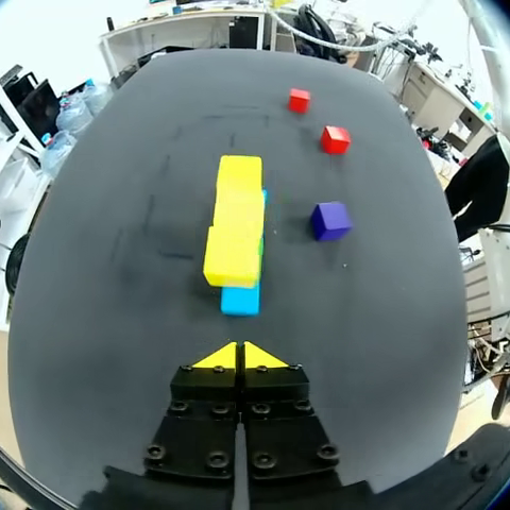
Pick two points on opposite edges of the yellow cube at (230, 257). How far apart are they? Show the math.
True span ≈ 3.2 cm
Opposite edges: (205, 255), (259, 260)
Span in pixels = sqrt((259 - 205)^2 + (260 - 255)^2) = 54 px
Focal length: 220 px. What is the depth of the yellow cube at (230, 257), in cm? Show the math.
Depth = focal length * true span / span in pixels = 220 * 3.2 / 54 = 13.0 cm
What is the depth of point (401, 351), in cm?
18.8
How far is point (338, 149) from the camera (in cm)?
26.4
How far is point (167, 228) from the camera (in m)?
0.23
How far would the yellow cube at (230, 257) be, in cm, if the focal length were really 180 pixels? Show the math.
Depth = focal length * true span / span in pixels = 180 * 3.2 / 54 = 10.7 cm
